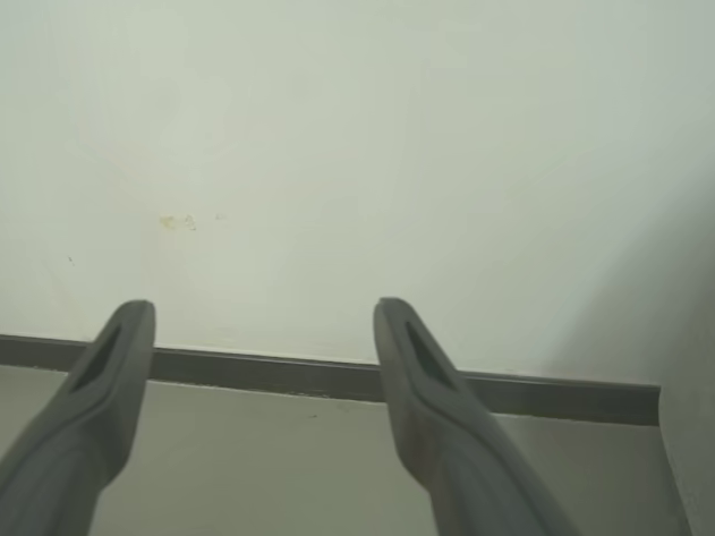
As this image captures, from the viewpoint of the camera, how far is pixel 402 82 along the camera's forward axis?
0.365 meters

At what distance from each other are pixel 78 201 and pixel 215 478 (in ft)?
0.921

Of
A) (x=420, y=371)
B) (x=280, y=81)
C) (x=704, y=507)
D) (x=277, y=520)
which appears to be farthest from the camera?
(x=277, y=520)

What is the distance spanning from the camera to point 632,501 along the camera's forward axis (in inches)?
17.97

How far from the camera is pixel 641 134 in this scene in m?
0.366

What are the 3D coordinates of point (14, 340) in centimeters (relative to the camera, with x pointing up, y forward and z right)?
(-8.3, 59.0, -39.7)

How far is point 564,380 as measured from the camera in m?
0.502

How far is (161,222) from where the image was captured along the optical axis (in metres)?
0.461

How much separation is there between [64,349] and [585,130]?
54.7 cm

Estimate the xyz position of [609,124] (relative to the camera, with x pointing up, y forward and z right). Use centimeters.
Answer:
(8.9, 36.5, 15.5)

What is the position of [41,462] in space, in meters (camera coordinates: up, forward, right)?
(-0.026, 0.067, -0.042)

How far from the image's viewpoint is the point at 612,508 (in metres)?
0.453

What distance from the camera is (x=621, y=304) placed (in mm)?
446

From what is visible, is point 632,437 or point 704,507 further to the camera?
point 632,437

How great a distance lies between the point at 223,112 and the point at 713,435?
14.40 inches

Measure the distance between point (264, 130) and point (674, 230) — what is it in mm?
292

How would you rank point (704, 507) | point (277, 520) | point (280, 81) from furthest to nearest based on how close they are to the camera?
point (277, 520), point (280, 81), point (704, 507)

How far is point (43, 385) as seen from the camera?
1.915 ft

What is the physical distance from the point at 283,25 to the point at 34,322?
0.431 m

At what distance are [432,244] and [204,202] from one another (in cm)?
18.5

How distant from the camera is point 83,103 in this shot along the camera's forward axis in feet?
1.322

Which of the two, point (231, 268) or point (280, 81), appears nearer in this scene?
point (280, 81)

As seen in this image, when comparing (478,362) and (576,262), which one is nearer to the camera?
(576,262)
